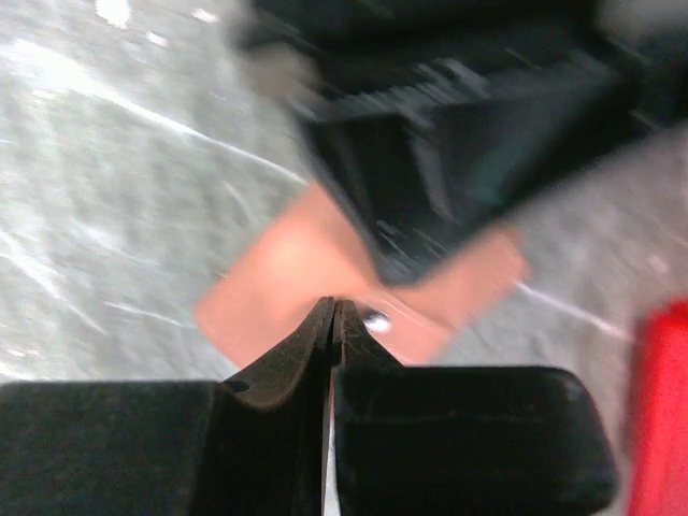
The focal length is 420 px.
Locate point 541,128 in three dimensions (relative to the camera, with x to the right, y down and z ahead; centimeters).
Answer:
(3.6, -2.4, 8.0)

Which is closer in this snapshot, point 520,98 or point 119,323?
point 520,98

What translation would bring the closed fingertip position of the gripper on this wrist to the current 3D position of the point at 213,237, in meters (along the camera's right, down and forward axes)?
(-0.049, -0.024, 0.009)

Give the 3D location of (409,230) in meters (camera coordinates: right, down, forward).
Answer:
(0.015, -0.006, 0.109)

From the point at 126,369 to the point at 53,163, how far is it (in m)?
0.086

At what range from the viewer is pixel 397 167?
91 millimetres

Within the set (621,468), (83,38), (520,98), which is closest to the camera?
(520,98)

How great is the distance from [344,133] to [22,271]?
0.501ft

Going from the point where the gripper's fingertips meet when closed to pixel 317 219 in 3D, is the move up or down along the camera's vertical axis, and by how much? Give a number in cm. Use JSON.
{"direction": "up", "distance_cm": 2.8}

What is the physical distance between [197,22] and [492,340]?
163mm

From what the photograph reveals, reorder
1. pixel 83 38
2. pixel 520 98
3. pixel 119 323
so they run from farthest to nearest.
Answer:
pixel 119 323, pixel 83 38, pixel 520 98

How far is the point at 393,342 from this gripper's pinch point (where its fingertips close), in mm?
23

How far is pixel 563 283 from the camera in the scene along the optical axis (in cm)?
17.3

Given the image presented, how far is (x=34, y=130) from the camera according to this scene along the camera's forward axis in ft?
0.468

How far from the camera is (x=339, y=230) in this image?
13.9 centimetres

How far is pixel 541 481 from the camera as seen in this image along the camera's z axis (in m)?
0.029

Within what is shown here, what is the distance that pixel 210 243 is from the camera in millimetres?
160

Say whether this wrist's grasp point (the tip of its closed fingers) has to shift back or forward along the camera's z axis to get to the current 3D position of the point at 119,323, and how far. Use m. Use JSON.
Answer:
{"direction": "forward", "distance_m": 0.020}

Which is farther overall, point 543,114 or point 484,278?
point 484,278

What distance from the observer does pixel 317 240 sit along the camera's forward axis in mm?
140

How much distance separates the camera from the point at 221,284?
0.150 metres

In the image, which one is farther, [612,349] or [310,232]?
[612,349]

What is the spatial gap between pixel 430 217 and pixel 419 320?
55mm

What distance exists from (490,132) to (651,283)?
140 mm

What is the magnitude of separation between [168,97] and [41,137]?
47 millimetres

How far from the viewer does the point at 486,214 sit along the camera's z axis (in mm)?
101

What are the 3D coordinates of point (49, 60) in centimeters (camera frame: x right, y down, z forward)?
(-9.8, -6.3, 13.6)
